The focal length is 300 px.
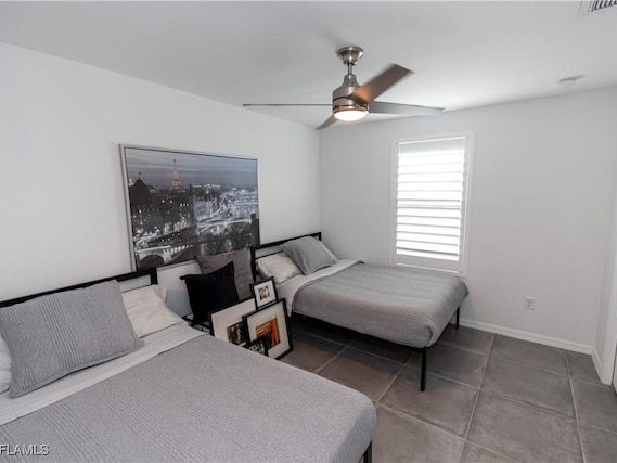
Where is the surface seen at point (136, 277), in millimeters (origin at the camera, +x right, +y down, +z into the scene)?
(-1320, 350, 2384)

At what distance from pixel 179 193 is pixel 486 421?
2.88 m

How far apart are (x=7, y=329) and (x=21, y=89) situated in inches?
53.5

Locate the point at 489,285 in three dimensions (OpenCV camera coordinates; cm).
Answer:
(197, 59, 320)

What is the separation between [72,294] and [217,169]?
60.2 inches

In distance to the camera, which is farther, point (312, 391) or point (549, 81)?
point (549, 81)

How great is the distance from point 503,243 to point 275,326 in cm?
247

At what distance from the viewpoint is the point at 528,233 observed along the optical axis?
9.57ft

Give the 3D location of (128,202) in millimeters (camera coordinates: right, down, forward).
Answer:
(-1334, -218, 2310)

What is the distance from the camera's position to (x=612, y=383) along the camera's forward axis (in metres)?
2.27

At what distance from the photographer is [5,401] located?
1.49 metres

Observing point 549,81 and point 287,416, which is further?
point 549,81

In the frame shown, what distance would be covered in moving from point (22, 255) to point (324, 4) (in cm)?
221

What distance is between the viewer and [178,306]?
2.73 m

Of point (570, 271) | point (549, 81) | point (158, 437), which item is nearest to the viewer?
point (158, 437)

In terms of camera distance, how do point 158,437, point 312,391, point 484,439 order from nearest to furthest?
point 158,437 < point 312,391 < point 484,439

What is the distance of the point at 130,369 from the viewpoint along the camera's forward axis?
1714mm

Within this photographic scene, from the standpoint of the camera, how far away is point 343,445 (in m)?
1.24

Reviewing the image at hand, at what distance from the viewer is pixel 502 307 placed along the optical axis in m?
3.15

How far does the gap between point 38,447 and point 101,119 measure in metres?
1.93

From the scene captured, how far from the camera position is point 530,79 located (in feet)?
7.43

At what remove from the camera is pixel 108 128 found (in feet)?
7.28

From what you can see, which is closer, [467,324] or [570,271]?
[570,271]
